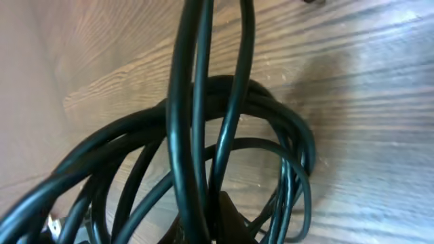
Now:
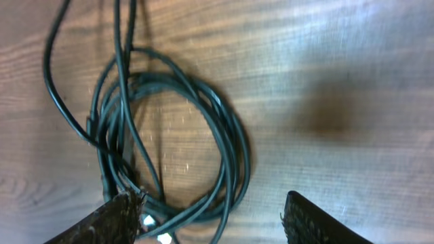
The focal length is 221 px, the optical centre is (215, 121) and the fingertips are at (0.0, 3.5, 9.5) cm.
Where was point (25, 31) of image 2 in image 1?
[158, 37]
